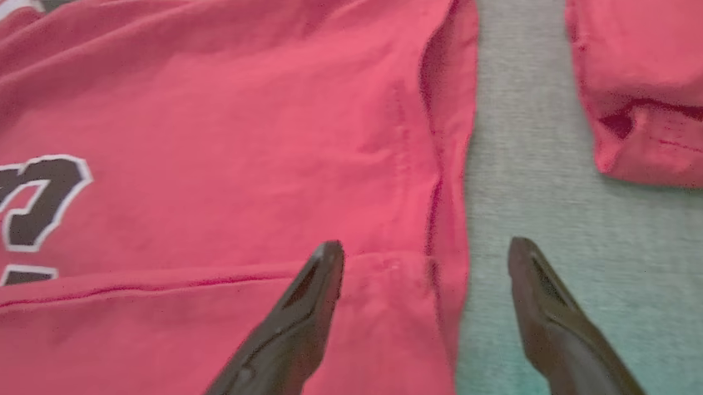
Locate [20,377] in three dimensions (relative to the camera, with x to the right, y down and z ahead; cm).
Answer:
(-10.4, 5.7, 14.0)

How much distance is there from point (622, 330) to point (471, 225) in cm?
5.5

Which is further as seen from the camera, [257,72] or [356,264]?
[257,72]

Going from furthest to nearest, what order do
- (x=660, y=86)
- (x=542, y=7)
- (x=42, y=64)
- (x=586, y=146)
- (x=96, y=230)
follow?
(x=42, y=64), (x=542, y=7), (x=96, y=230), (x=586, y=146), (x=660, y=86)

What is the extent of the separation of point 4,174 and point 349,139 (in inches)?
5.95

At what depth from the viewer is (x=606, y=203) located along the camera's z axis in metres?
0.12

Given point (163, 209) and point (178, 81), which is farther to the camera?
point (178, 81)

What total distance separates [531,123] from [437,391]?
102 mm

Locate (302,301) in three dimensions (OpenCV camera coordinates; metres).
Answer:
(-0.010, 0.022, 0.086)

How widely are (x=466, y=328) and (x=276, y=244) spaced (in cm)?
6.8

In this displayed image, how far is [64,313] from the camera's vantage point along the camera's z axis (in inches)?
5.69

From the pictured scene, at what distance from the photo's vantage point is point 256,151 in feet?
0.55

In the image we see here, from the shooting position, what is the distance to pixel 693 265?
10.7 cm

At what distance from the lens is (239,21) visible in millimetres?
204

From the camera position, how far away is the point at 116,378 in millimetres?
130

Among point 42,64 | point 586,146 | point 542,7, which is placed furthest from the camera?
point 42,64

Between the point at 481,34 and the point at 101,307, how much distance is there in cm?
18.0

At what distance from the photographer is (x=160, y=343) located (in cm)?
13.0

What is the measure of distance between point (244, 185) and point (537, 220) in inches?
4.16

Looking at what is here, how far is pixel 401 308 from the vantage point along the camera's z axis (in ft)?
0.38

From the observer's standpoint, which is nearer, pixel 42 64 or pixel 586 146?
pixel 586 146

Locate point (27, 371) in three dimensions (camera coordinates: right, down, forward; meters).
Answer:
(-0.102, 0.055, 0.141)

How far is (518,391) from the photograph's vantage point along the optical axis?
10.5 centimetres
